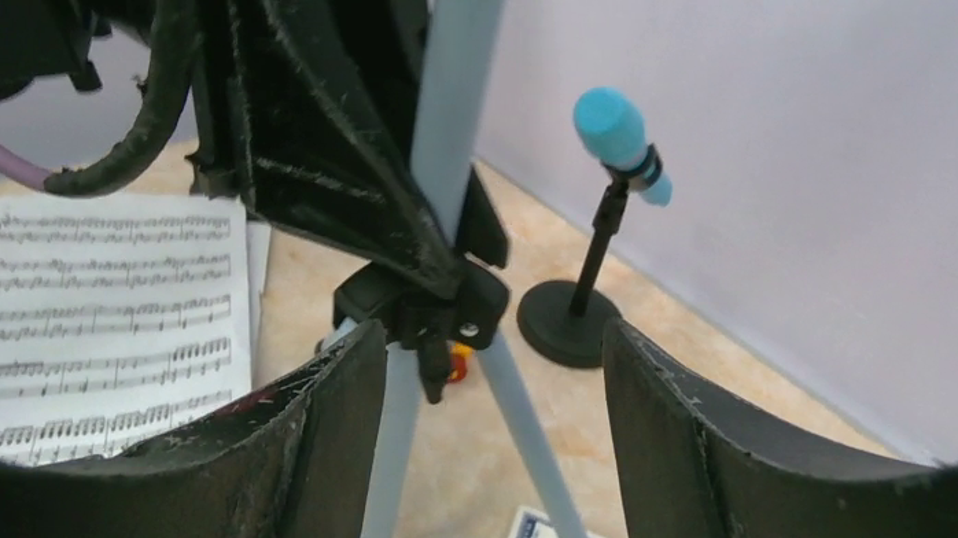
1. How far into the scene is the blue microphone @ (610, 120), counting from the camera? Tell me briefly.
Roughly 15.4 inches from the viewpoint.
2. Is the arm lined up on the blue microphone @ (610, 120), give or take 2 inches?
no
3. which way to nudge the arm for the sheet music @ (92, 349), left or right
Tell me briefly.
Left, no doubt.
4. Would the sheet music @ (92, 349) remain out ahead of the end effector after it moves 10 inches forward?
no
